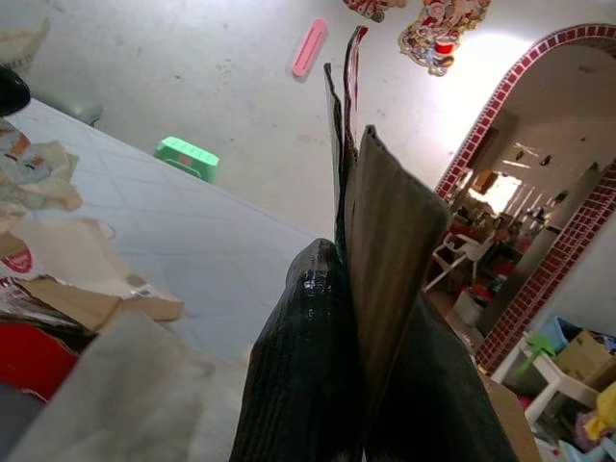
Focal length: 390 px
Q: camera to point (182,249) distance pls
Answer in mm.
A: 491 mm
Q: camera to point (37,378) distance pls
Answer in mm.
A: 218 mm
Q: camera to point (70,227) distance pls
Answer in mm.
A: 369 mm
